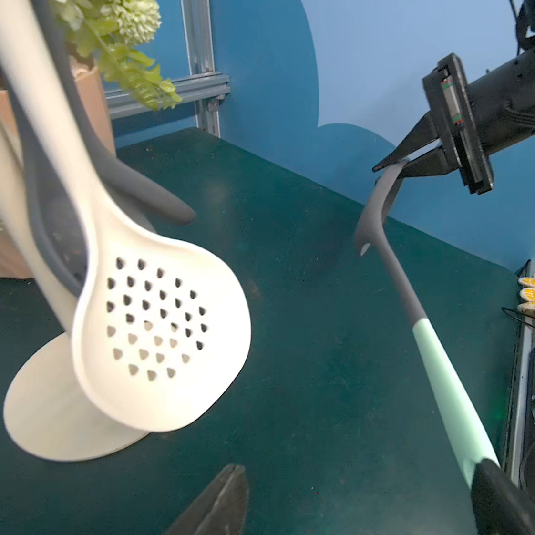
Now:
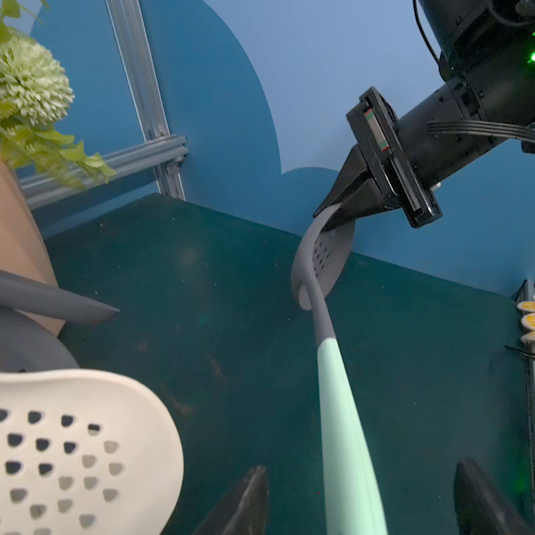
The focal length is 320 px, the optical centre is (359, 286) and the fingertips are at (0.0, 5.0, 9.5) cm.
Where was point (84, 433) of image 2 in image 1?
[187, 295]
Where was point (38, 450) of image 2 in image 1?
[160, 298]
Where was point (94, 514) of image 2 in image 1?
[189, 355]
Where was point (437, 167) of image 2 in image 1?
[496, 140]
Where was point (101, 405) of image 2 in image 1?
[199, 277]
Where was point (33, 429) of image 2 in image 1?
[158, 281]
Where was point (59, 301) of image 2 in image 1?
[165, 197]
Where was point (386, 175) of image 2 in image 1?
[454, 145]
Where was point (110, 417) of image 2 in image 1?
[204, 288]
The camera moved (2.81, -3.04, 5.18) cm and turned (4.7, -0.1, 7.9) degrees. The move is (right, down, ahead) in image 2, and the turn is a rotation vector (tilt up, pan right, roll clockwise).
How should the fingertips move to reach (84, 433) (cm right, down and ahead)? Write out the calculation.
In image 1: (187, 295)
Lens distortion: small
With the camera's turn undone = (187, 295) rotated by (-4.7, 0.1, -7.9) degrees = (191, 345)
Parallax in x = 191 - 84 = 107 px
Pixels from centre = 191 - 359 = -168 px
Depth = (focal length · move right - pixels from centre · move ahead) / parallax = (320 · 2.81 - (-168) · 5.18) / 107 = (899.2 - (-870.24)) / 107 = 1769.44 / 107 = 16.5 cm
Right of the camera ≈ -14.2 cm
Down from the camera ≈ 7.0 cm
Offset = (right, down, depth) - fingertips = (-14.2, 7.0, 16.5) - (0.0, 5.0, 9.5) = (-14.2, 2.0, 7.0) cm
Between the fingers? no
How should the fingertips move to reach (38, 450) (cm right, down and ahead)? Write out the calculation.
In image 1: (160, 298)
Lens distortion: small
With the camera's turn undone = (160, 298) rotated by (-4.7, 0.1, -7.9) degrees = (164, 352)
Parallax in x = 164 - 38 = 126 px
Pixels from centre = 164 - 359 = -195 px
Depth = (focal length · move right - pixels from centre · move ahead) / parallax = (320 · 2.81 - (-195) · 5.18) / 126 = (899.2 - (-1010.1)) / 126 = 1909.3 / 126 = 15.2 cm
Right of the camera ≈ -15.3 cm
Down from the camera ≈ 7.3 cm
Offset = (right, down, depth) - fingertips = (-15.3, 7.3, 15.2) - (0.0, 5.0, 9.5) = (-15.3, 2.3, 5.7) cm
Between the fingers? no
